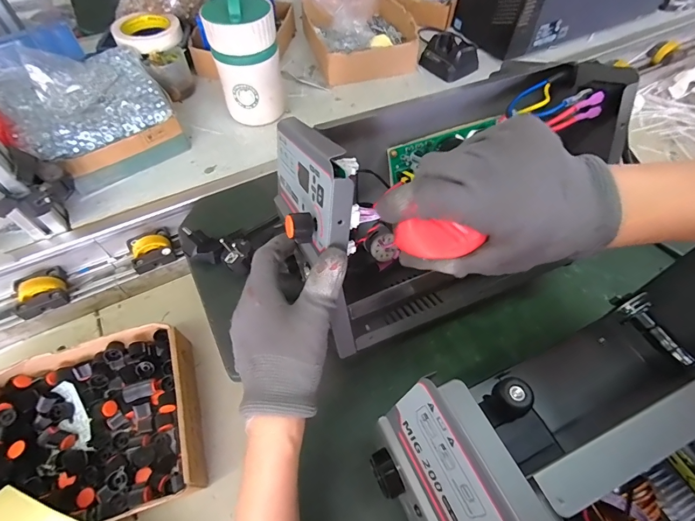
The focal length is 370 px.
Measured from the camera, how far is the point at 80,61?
0.566m

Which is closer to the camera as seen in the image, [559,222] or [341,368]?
[559,222]

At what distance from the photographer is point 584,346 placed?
384mm

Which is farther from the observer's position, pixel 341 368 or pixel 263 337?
pixel 341 368

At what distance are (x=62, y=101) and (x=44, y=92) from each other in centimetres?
2.0

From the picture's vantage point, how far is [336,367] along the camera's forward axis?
14.19 inches

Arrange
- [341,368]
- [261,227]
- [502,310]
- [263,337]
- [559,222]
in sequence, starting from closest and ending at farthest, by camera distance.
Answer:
1. [559,222]
2. [263,337]
3. [341,368]
4. [502,310]
5. [261,227]

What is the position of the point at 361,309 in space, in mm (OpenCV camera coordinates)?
(12, 40, 305)

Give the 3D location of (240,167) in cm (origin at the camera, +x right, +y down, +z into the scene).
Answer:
(-15.8, -13.7, 54.5)

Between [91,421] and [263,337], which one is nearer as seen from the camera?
[263,337]

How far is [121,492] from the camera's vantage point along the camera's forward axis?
361 millimetres

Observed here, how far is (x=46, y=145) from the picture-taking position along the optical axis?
1.533 ft

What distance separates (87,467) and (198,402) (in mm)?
118

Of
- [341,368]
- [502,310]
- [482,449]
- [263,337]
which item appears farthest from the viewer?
[502,310]

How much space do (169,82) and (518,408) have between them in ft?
2.229

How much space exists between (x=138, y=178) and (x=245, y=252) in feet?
0.788

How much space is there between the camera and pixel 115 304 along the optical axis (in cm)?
50.7

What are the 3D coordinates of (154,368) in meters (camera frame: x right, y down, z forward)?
(-0.226, 0.127, 0.433)

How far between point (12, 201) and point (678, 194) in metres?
0.598

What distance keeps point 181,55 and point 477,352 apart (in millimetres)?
645

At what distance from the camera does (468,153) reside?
0.202m

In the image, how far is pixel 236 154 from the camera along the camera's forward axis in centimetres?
56.0

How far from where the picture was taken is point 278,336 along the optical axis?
0.812ft
